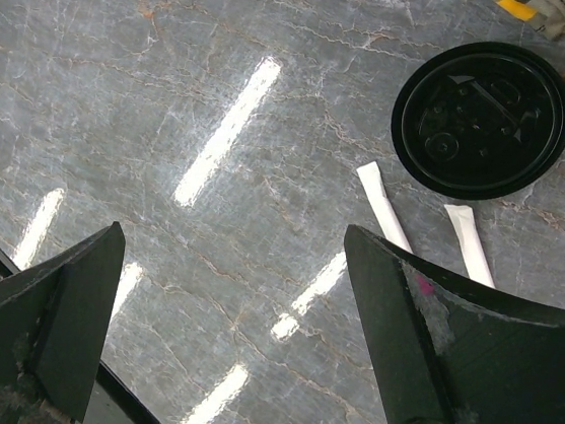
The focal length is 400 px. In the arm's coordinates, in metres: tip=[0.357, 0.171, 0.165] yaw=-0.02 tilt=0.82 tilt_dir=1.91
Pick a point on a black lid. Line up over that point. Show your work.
Black lid: pixel (478, 117)
Where the gripper would land: (308, 188)
Gap right in the image ≈ 0.105 m
Gap up in the image ≈ 0.049 m
Image right, in the arm's axes = (cos(yaw), sin(yaw)) = (cos(-0.02), sin(-0.02)) = (1.000, -0.020)
Image up, in the arm's axes = (-sin(yaw), cos(yaw)) = (0.020, 1.000)
Move = gap right × image right + gap up × image up = 0.105 × (1.000, -0.020) + 0.049 × (0.020, 1.000) = (0.106, 0.047) m
Target = tip + move = (0.357, 0.171) + (0.106, 0.047) = (0.463, 0.218) m
Length of the move = √(0.106² + 0.047²) = 0.116 m
Lined up to begin with (within 0.02 m)? 0.116 ≥ 0.02, so no
